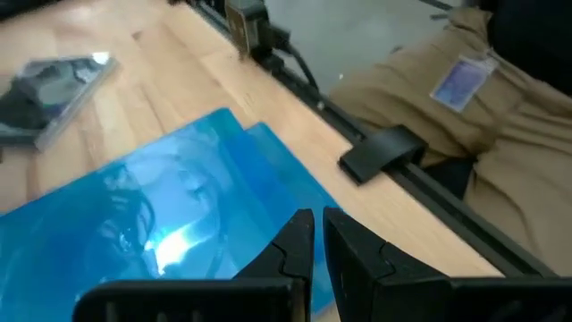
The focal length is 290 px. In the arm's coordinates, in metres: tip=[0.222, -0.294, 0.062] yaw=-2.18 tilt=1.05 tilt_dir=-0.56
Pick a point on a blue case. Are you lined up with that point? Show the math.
Blue case: pixel (175, 214)
Going straight down, the gripper lands at: (317, 276)
Gap right in the image ≈ -0.082 m
Gap up in the image ≈ 0.032 m
Image right, in the arm's axes = (cos(yaw), sin(yaw)) = (cos(-2.18), sin(-2.18)) = (-0.572, -0.820)
Image up, in the arm's axes = (-sin(yaw), cos(yaw)) = (0.820, -0.572)
Move = gap right × image right + gap up × image up = -0.082 × (-0.572, -0.820) + 0.032 × (0.820, -0.572) = (0.073, 0.049) m
New position = tip + move = (0.222, -0.294) + (0.073, 0.049) = (0.295, -0.245) m
Distance to move = √(0.073² + 0.049²) = 0.088 m
Lined up (within 0.02 m)? 0.088 ≥ 0.02, so no
